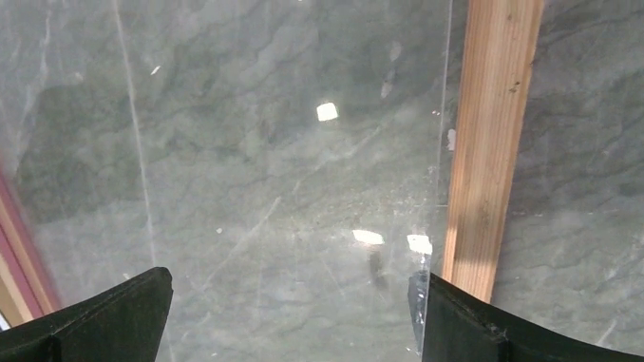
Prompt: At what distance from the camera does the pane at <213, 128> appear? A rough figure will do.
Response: 197mm

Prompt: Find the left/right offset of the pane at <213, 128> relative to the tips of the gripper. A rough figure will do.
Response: Left by 39mm

